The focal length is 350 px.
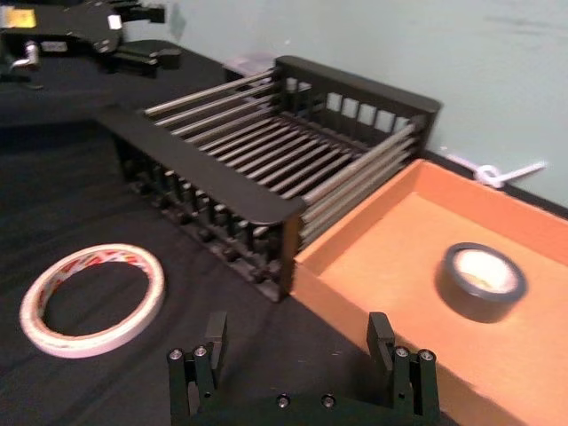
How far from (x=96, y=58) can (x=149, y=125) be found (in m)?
0.112

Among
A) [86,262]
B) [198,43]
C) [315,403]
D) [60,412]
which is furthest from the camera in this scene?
[198,43]

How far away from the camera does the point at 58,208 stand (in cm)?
33.0

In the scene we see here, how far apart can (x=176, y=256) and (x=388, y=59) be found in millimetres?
366

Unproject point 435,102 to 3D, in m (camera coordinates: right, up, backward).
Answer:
(0.151, 0.118, -0.352)

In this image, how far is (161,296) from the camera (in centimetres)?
25.3

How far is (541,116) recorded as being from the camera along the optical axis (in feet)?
1.177

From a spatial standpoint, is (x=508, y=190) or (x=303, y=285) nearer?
(x=303, y=285)

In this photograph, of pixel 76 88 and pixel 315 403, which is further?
pixel 76 88

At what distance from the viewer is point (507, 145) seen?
0.394 metres

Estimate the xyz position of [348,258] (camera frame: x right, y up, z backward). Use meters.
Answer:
(0.053, -0.035, -0.300)

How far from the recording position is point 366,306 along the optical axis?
263 millimetres

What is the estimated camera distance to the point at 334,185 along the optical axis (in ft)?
0.831

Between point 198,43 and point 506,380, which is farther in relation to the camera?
point 198,43

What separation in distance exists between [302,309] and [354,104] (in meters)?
0.347

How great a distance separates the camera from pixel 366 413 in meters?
0.115

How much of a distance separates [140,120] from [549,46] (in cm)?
38.3

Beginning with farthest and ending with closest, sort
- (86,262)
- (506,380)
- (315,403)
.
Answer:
(86,262)
(506,380)
(315,403)

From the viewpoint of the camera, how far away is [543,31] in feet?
1.080

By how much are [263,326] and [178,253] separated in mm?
100

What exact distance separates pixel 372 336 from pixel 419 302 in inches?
4.45

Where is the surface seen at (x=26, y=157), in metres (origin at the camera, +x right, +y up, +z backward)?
(-0.299, 0.070, -0.398)

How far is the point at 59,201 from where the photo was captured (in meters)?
0.338
